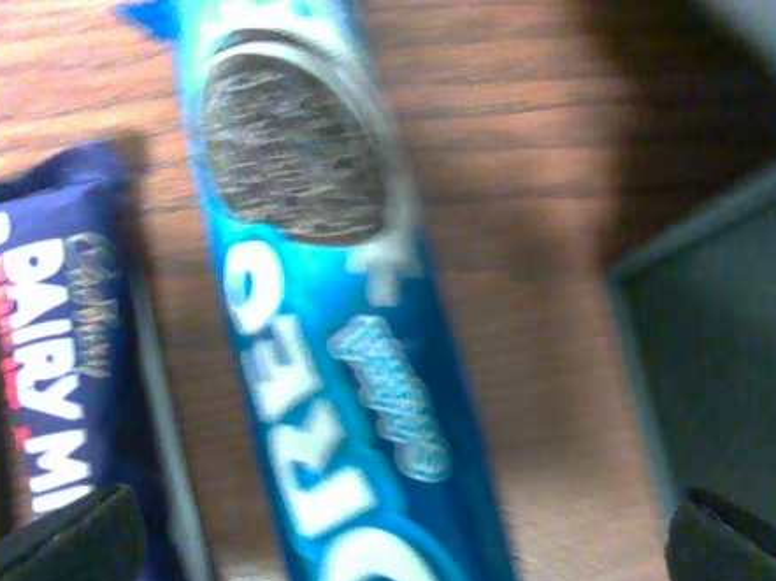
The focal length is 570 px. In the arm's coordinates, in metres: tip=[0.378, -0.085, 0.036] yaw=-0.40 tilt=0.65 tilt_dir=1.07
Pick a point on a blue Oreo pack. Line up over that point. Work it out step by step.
Blue Oreo pack: at (359, 402)
Going straight down, the gripper lands at: (391, 512)
Gap right in the picture ≈ -0.006 m
Gap up in the picture ≈ 0.019 m
Picture right, in the arm's axes = (cos(yaw), sin(yaw)) = (cos(-0.40), sin(-0.40)) = (0.921, -0.389)
Picture up, in the arm's axes = (-sin(yaw), cos(yaw)) = (0.389, 0.921)
Move = gap right * picture right + gap up * picture up = -0.006 * (0.921, -0.389) + 0.019 * (0.389, 0.921) = (0.002, 0.020) m
Target = tip + move = (0.378, -0.085) + (0.002, 0.020) = (0.380, -0.065) m
Distance to move = sqrt(0.002^2 + 0.020^2) = 0.02010 m
Lined up already (within 0.02 m)? 0.02010 >= 0.02, so no
